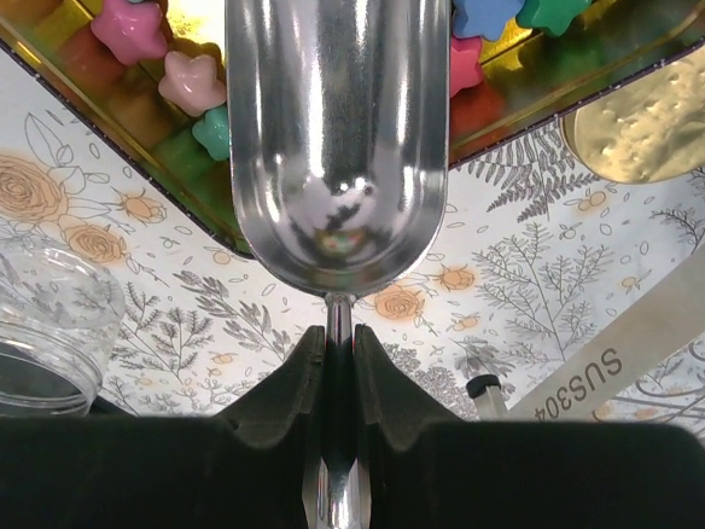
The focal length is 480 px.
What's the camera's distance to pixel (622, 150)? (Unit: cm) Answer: 20.4 cm
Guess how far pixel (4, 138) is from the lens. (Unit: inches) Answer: 7.8 in
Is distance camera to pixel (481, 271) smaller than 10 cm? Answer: No
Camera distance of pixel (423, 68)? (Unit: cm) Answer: 10.3 cm
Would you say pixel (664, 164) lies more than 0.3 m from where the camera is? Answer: No
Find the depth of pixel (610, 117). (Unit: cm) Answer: 19.4 cm
